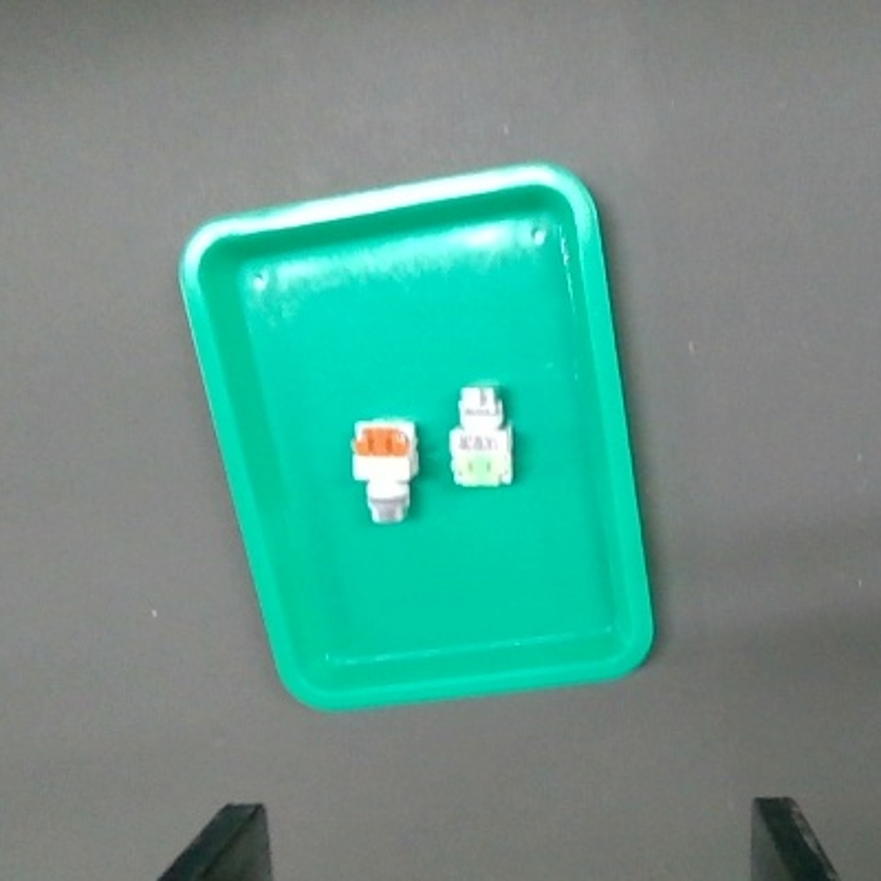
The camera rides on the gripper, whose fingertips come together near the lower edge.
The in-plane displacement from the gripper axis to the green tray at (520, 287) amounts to 0.8 inches to the left and 7.4 inches up.
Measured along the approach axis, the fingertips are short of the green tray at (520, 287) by 15.7 inches.
